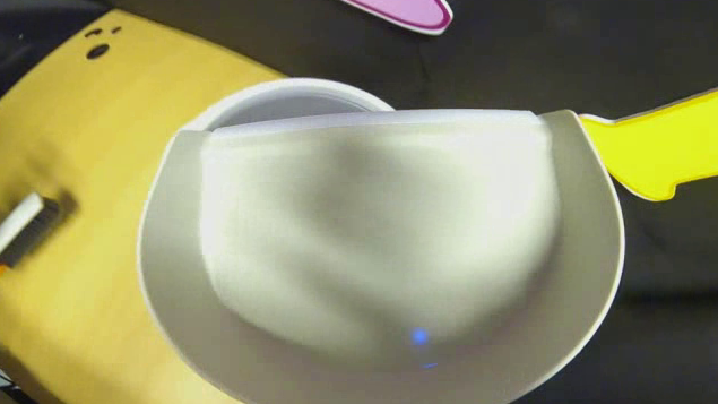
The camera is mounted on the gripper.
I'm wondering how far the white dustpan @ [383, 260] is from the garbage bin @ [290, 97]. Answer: 25.0 centimeters or so.
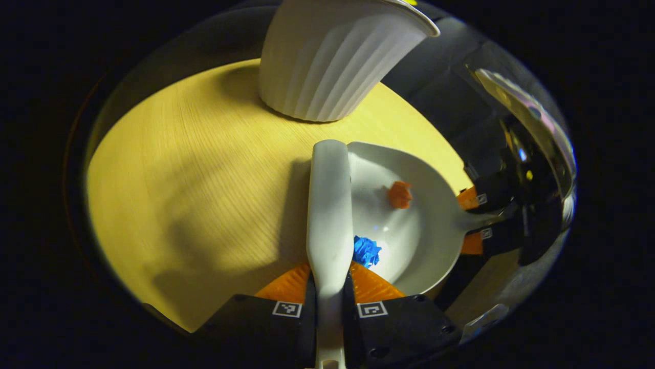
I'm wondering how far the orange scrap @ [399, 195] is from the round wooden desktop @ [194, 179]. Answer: 24.9 centimeters or so.
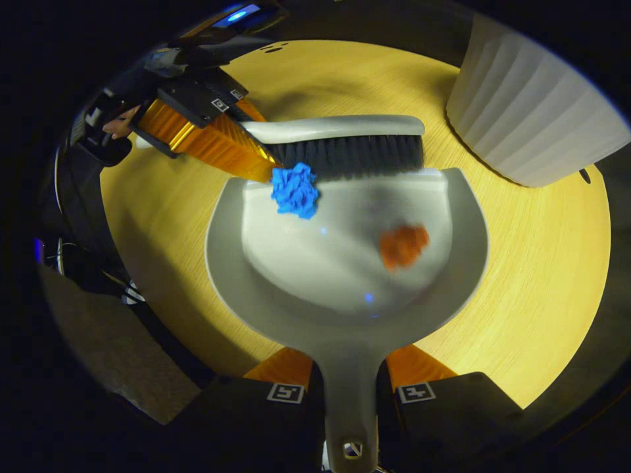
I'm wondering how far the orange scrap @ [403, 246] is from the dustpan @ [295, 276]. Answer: 9.0 centimeters or so.
